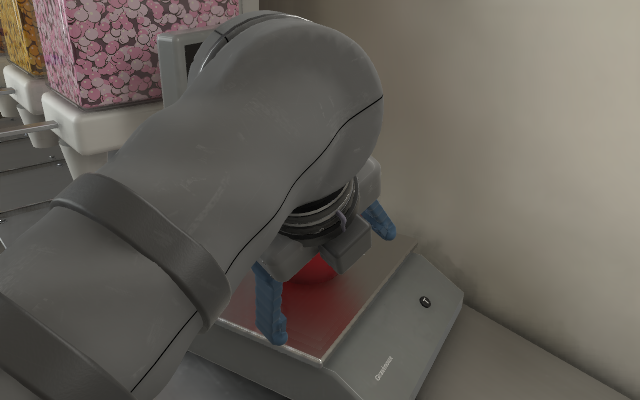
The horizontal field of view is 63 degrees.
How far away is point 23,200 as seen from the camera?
112.3 centimetres

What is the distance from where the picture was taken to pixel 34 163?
1.310 metres

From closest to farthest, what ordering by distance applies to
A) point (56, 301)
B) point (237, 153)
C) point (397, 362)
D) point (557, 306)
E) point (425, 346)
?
point (56, 301) < point (237, 153) < point (397, 362) < point (425, 346) < point (557, 306)

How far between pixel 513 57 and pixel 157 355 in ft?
2.099

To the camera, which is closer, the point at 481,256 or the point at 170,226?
the point at 170,226

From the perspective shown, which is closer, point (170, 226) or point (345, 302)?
point (170, 226)

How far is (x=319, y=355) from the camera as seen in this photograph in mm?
579

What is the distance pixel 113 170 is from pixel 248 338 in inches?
18.28

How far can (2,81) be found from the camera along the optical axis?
1.013m

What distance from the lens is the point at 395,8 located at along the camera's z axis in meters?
0.804

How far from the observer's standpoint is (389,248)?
0.792m

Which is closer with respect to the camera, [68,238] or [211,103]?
[68,238]

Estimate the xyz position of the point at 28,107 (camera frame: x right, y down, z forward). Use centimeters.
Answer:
(-48.1, -15.3, 85.5)

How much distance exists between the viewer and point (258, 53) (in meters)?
0.210

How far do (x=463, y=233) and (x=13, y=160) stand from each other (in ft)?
3.735

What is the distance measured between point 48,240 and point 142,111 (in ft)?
1.967

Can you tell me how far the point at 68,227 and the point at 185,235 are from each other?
38mm

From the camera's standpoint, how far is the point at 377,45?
0.852 metres

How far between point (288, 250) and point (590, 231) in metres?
0.504

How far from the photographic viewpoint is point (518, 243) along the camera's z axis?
29.52 inches

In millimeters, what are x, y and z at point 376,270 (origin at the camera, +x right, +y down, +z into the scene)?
(80, 100, 736)

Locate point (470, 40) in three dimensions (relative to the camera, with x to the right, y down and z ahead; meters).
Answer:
(0.209, -0.222, 0.721)

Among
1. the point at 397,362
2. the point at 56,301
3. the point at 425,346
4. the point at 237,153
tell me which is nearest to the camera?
the point at 56,301
